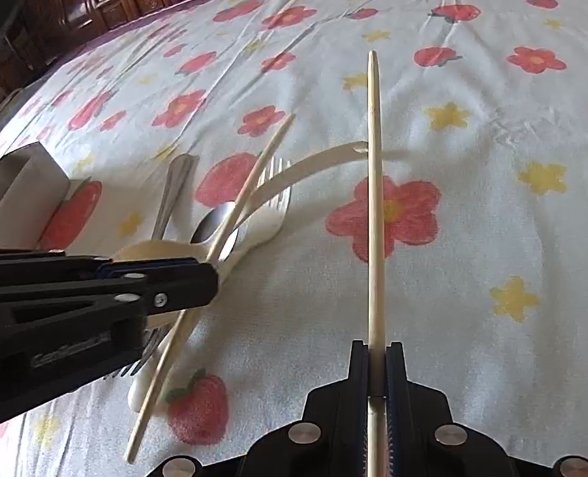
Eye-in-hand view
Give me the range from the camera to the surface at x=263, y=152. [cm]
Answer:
26.1 centimetres.
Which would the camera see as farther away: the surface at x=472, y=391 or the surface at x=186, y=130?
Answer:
The surface at x=186, y=130.
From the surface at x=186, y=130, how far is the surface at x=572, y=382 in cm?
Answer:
31.5 centimetres.
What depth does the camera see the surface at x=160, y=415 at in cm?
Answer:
17.0 centimetres.
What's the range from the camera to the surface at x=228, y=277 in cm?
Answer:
20.5 centimetres.
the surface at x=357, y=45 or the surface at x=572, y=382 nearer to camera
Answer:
The surface at x=572, y=382.
